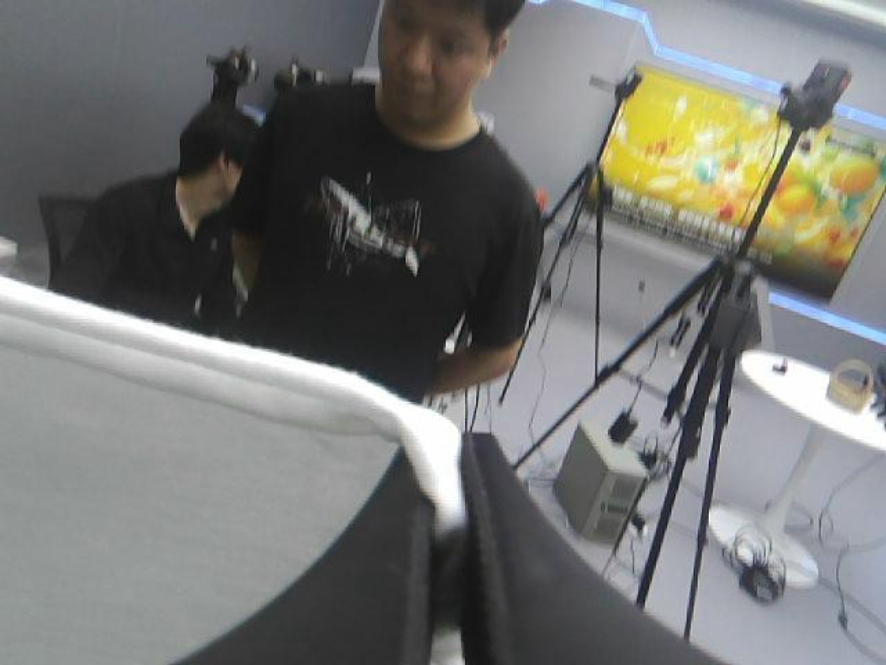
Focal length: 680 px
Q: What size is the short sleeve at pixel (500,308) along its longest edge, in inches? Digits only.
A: 8.7
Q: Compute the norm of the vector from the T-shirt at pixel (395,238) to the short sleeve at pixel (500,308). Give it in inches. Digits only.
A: 7.4
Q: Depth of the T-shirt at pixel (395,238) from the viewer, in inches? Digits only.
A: 35.1
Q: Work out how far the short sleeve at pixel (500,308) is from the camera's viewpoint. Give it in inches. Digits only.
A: 38.2
